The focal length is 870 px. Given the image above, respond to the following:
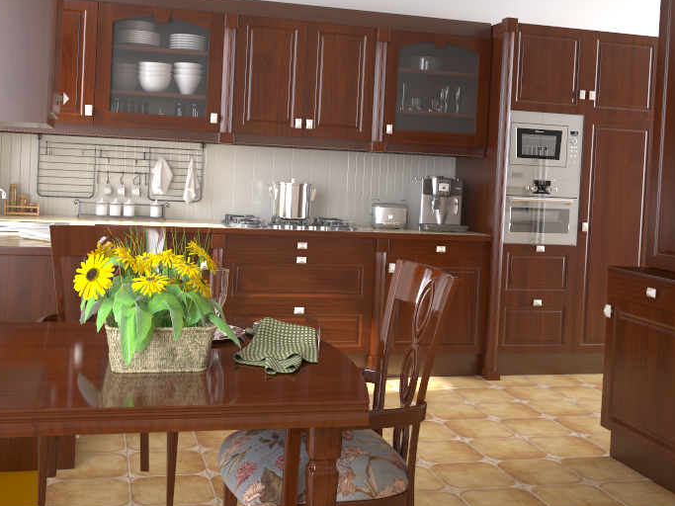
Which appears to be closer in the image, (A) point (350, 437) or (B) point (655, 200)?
(A) point (350, 437)

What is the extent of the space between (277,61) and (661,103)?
2039 millimetres

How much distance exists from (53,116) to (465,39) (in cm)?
250

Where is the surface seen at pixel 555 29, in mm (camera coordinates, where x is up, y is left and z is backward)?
(1287, -1258, -4949)

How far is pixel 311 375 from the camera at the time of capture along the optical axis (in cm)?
165

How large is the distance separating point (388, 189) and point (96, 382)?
3989mm

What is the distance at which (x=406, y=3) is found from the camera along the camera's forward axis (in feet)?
17.4

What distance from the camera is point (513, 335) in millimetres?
5073

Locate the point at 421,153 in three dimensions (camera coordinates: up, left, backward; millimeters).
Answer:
(567, -479, -4953)

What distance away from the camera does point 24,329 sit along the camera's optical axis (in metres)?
1.94

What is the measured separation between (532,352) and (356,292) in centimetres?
113

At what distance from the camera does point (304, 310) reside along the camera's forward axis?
4729 millimetres

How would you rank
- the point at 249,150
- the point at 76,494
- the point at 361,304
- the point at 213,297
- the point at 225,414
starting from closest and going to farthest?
the point at 225,414 → the point at 213,297 → the point at 76,494 → the point at 361,304 → the point at 249,150

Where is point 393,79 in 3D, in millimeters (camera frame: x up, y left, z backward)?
(973, -316, -4846)

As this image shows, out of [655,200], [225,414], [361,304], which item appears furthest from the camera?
[361,304]

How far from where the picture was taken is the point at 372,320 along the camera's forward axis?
4.83 m

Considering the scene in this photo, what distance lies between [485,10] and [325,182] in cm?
151

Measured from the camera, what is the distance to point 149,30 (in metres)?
4.48

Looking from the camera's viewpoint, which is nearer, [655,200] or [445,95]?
[655,200]

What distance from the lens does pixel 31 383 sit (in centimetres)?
149

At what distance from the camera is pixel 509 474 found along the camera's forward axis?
343cm

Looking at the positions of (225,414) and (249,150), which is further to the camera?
(249,150)

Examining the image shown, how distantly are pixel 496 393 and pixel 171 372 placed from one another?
130 inches
